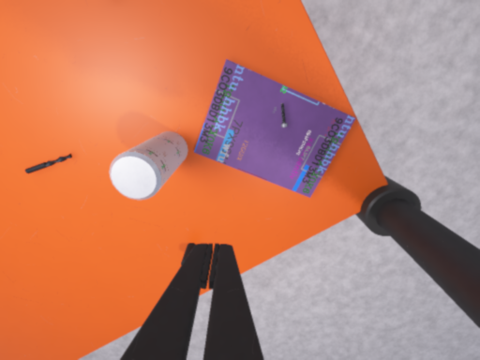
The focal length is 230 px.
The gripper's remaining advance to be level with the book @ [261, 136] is 251 millimetres.
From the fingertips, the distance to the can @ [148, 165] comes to 150 millimetres.
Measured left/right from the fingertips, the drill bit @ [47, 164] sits 290 millimetres left.
